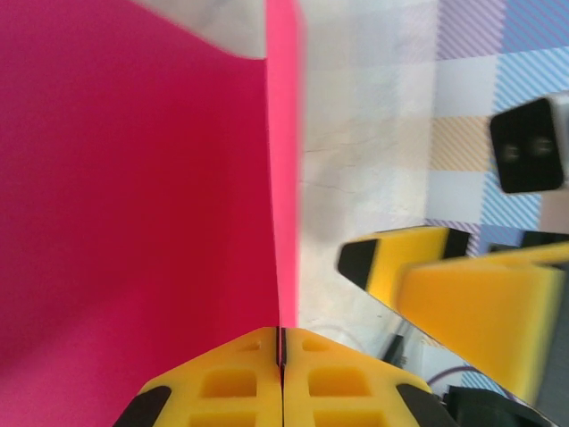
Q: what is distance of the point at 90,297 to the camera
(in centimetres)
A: 10.1
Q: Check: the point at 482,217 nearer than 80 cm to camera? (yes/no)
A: yes
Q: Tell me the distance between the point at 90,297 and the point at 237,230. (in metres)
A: 0.067
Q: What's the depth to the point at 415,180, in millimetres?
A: 464
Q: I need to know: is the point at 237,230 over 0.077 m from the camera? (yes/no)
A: yes
